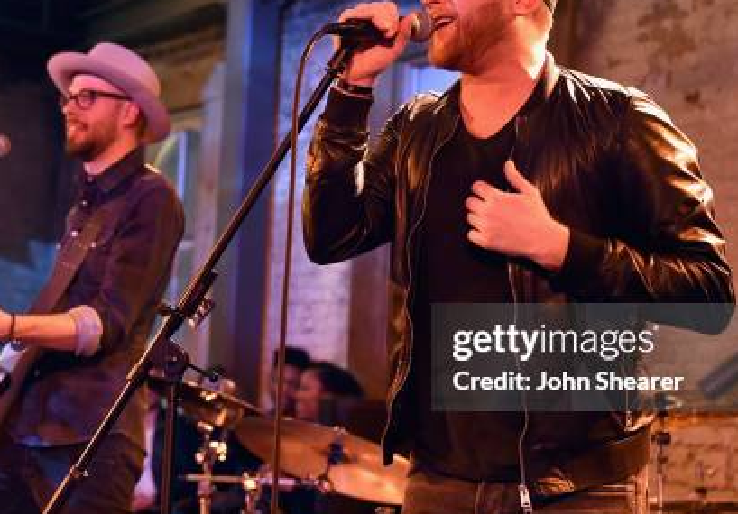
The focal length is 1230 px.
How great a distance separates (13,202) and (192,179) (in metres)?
2.29

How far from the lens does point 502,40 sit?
2.71 m

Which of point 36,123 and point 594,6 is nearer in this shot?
point 594,6

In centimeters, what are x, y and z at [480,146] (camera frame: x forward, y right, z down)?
(267, 24, -24)

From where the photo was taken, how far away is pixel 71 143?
451 centimetres

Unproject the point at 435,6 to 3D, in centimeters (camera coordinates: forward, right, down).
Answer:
(271, 15, -55)

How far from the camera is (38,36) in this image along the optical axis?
12347mm

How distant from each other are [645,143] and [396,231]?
61 centimetres

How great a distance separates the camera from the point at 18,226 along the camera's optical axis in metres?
12.4

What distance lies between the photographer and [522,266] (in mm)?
2476

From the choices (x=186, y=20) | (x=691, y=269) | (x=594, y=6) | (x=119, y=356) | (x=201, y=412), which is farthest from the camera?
(x=186, y=20)

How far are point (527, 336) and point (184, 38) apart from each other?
967 centimetres

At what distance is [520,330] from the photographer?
246 centimetres

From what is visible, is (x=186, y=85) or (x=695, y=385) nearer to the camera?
(x=695, y=385)

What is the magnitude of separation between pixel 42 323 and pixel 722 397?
3.25 m

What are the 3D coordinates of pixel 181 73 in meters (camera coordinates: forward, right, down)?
(11.53, -1.77, -1.74)

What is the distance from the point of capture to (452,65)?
8.86 feet

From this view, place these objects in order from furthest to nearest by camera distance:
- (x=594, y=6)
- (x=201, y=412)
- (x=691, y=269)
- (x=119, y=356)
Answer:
1. (x=594, y=6)
2. (x=201, y=412)
3. (x=119, y=356)
4. (x=691, y=269)

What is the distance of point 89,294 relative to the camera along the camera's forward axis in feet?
13.4

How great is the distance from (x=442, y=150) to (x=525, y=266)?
1.23 feet

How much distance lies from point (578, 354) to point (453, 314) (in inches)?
10.9

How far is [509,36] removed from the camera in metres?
2.71

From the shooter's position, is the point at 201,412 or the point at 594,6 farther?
the point at 594,6
